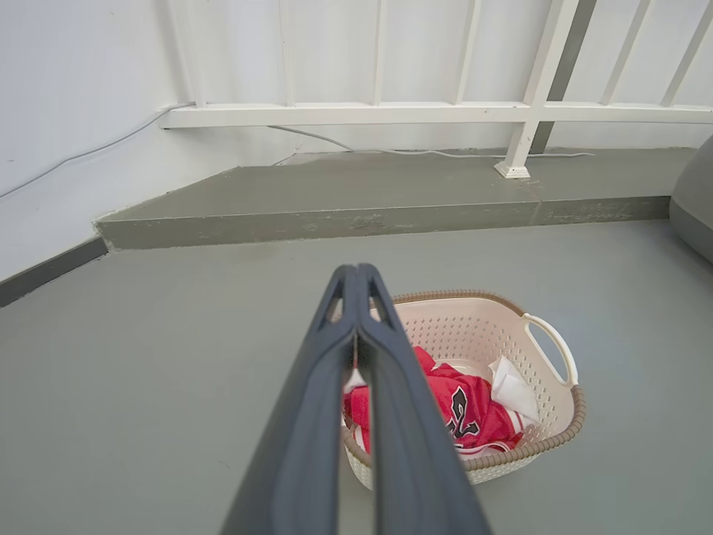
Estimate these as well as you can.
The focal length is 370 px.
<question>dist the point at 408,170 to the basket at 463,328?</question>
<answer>56.0 cm</answer>
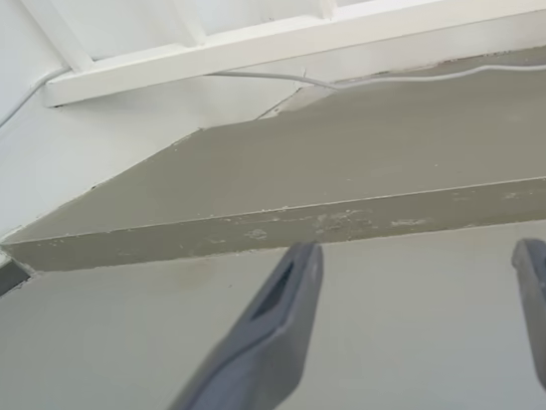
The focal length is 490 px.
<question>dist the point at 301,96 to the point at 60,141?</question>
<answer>41.2 cm</answer>
